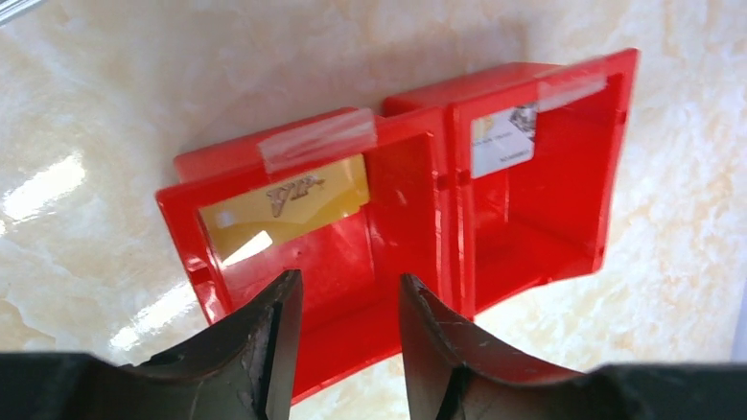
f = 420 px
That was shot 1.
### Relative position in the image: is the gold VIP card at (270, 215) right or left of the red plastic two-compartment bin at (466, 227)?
left

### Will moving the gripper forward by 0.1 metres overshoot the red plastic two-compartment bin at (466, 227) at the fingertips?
yes

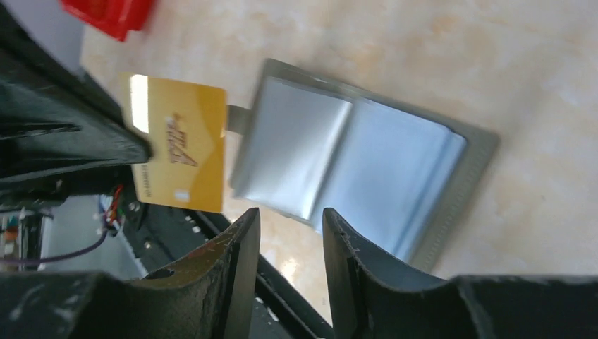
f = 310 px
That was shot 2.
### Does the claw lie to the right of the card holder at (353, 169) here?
no

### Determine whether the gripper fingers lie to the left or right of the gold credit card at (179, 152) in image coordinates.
right

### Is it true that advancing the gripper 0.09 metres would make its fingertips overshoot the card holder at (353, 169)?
yes

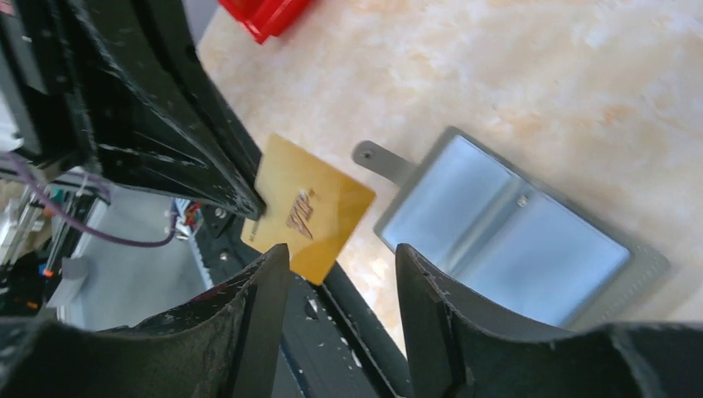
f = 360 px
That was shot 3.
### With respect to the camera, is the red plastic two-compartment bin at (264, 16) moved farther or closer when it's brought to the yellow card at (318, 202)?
closer

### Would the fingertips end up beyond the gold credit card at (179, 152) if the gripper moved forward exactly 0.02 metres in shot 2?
no

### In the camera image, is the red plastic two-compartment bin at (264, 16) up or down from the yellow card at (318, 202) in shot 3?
up

